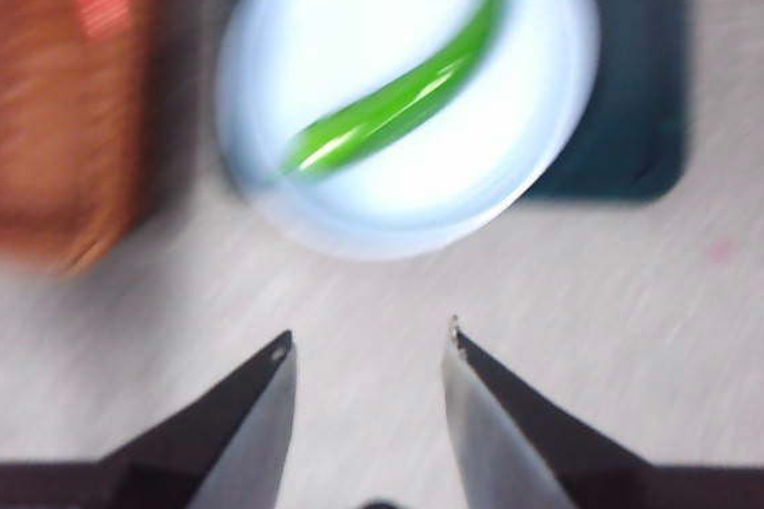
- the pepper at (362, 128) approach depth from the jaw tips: 0.205 m.
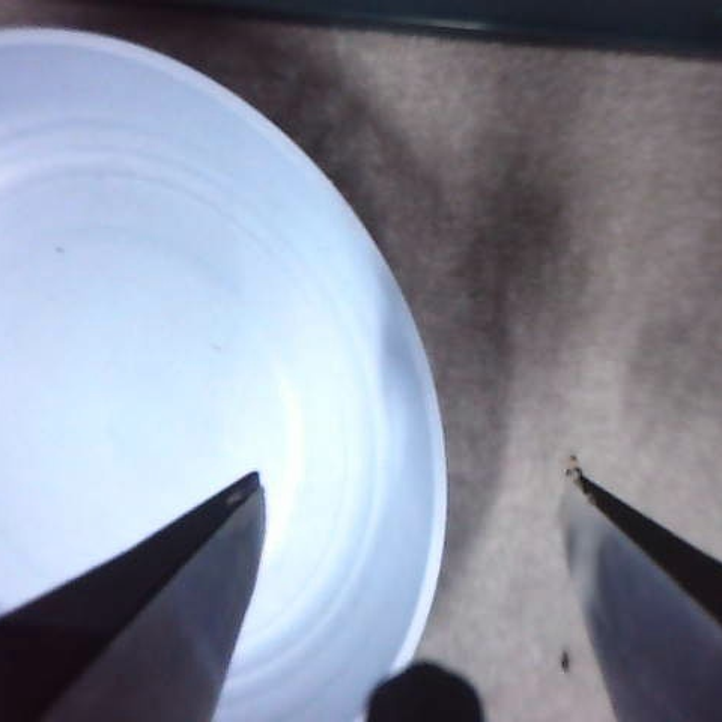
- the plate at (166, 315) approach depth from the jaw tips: 0.059 m.
